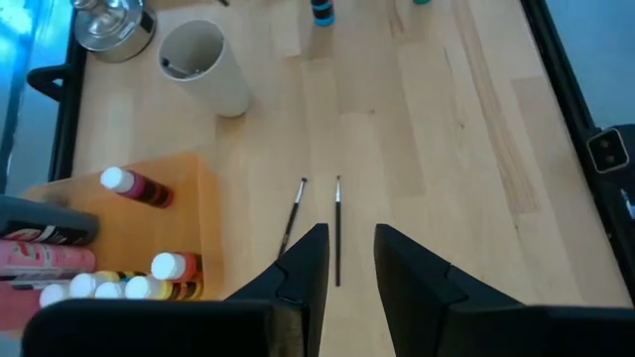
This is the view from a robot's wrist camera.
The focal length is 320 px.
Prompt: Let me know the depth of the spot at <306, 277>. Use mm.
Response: 68 mm

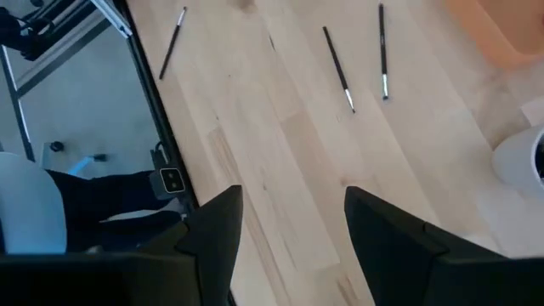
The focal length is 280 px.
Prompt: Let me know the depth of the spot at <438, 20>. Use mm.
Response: 367 mm

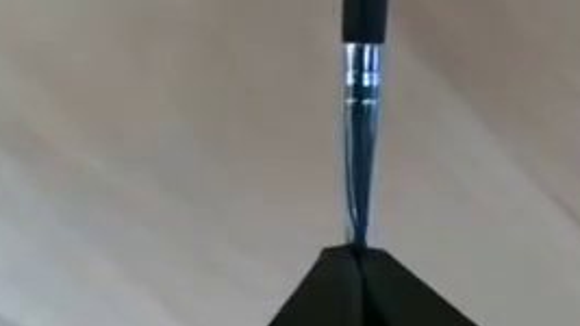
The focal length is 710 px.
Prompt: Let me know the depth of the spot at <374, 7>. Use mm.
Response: 113 mm

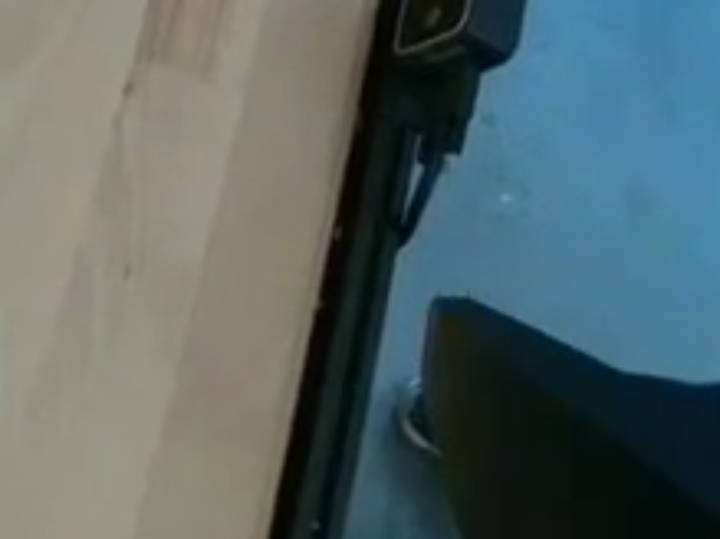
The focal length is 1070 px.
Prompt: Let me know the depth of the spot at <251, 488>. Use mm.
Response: 396 mm

